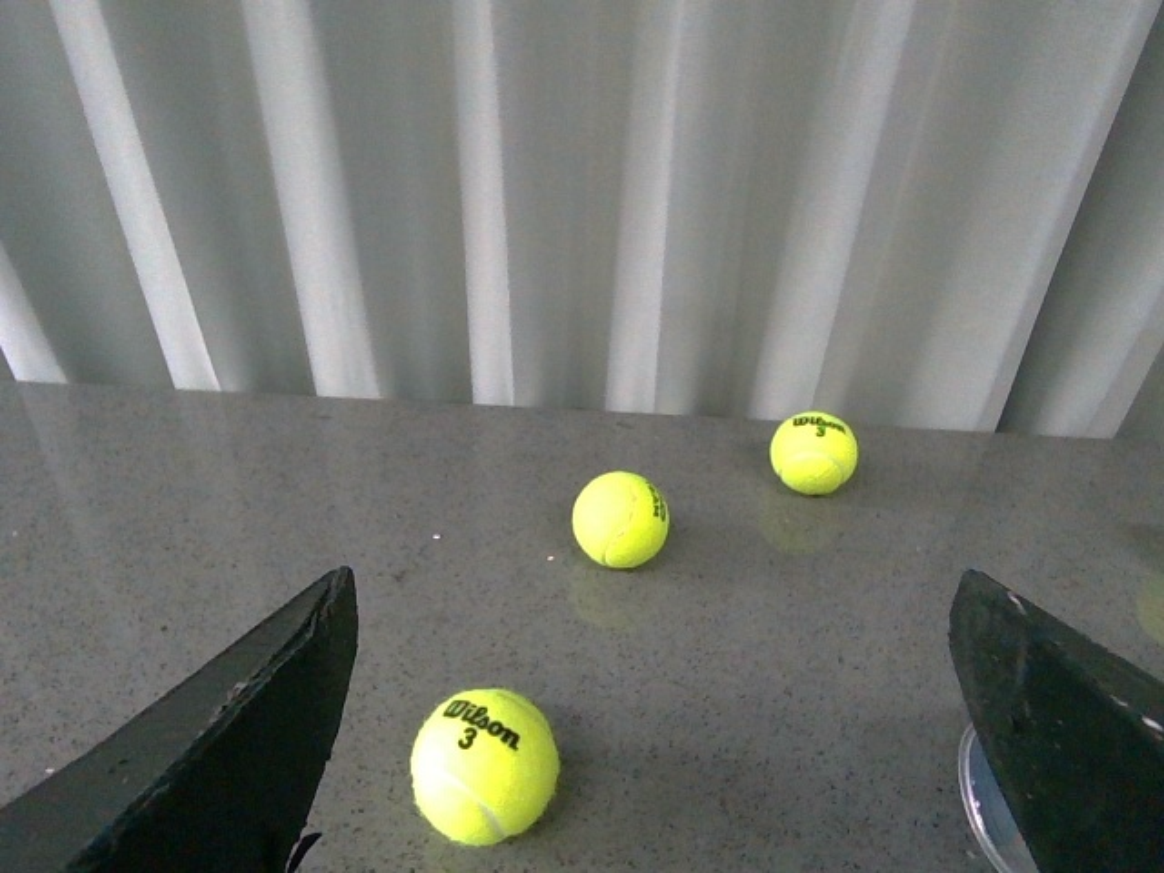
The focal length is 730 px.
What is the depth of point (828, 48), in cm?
55.0
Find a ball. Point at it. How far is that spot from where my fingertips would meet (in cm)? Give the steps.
Where the fingertips would meet: pixel (645, 600), depth: about 10.2 cm
Ball: pixel (486, 764), depth: about 31.3 cm
Ahead = object depth - fingertip depth = 31.3 - 10.2 = 21.1 cm
Right of the fingertips: about -5.0 cm
Down from the fingertips: about 11.6 cm
Distance = sqrt(ahead^2 + right^2 + down^2) = sqrt(21.1^2 + (-5.0)^2 + 11.6^2) = 24.6 cm
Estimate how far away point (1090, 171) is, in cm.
57.3
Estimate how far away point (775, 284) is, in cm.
65.8
